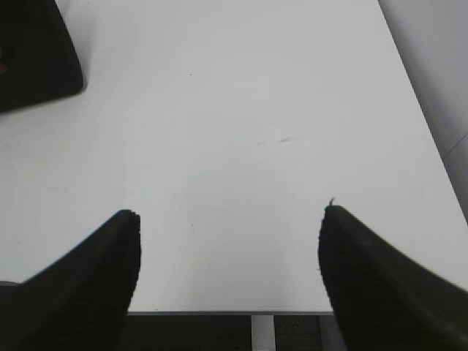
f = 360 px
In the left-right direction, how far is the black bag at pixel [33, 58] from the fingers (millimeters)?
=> Roughly 192 mm left for the black bag at pixel [33, 58].
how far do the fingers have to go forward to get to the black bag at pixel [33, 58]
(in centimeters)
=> Approximately 27.5 cm.
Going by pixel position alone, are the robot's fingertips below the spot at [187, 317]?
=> No.
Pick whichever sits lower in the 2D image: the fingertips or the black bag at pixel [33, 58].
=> The fingertips are lower in the 2D image.
